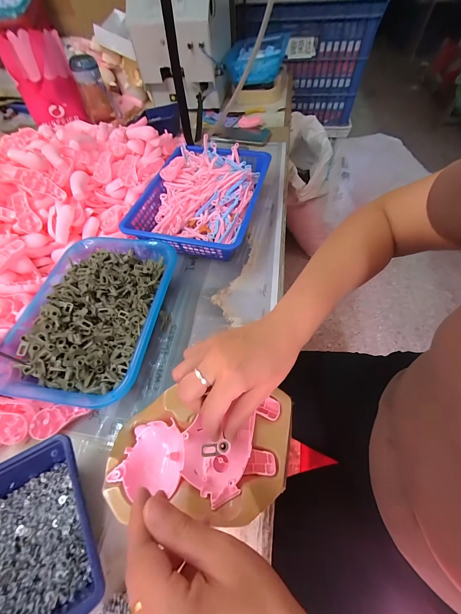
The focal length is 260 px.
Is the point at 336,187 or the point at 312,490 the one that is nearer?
the point at 312,490

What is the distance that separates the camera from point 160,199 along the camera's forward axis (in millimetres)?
499

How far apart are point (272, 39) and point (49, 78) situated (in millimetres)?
622

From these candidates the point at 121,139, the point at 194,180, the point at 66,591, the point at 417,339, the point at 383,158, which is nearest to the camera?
the point at 66,591

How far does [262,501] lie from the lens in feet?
0.767

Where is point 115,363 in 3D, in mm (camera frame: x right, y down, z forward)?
(-149, 73, 331)

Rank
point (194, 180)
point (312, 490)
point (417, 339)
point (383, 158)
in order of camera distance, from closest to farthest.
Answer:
1. point (312, 490)
2. point (194, 180)
3. point (383, 158)
4. point (417, 339)

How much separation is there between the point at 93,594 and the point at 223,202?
518 millimetres

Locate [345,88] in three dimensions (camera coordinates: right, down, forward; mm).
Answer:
(499, -943, 1106)

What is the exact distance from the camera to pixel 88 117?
2.300ft

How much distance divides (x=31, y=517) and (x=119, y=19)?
1145mm

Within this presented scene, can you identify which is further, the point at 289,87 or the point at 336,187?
the point at 336,187

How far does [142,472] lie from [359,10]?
1375 millimetres

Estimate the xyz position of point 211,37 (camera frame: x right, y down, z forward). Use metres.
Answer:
(-0.048, -0.687, 0.652)

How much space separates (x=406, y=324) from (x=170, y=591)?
1291 millimetres

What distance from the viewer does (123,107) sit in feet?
2.514

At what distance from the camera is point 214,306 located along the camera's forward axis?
1.328 feet

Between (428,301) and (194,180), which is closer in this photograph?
(194,180)

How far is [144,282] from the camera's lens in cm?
39.1

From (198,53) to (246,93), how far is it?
0.188 meters

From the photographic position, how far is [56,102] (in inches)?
24.58

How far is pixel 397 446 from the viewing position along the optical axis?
0.954 ft

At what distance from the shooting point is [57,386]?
11.97 inches
